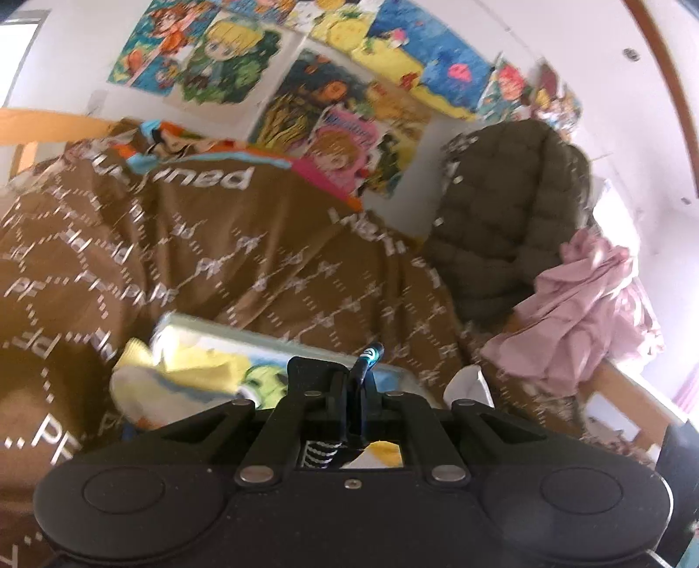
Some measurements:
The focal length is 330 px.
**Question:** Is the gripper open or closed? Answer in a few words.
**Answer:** It looks closed

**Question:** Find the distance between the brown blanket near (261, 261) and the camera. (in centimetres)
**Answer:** 46.6 cm

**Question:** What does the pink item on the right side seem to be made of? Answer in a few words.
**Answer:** Soft fabric

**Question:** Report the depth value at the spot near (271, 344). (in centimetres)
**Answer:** 38.2 cm

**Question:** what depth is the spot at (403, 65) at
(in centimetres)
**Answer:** 91.2 cm

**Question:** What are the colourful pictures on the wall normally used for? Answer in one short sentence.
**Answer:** They are normally used to decorate a room.

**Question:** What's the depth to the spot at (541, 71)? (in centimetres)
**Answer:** 105.2 cm

